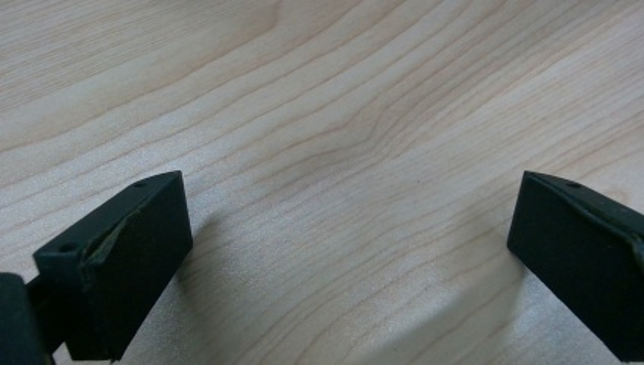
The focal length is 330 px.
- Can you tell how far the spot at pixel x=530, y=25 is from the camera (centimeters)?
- That's 17.7 cm.
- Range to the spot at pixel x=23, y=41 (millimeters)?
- It's roughly 164 mm from the lens.
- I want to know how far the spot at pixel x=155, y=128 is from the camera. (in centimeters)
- That's 14.5 cm.
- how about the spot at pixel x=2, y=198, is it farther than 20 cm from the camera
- no
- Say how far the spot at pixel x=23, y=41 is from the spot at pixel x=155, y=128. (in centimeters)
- They're about 9.1 cm apart.
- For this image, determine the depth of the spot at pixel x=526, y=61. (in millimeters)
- I'd say 166 mm.
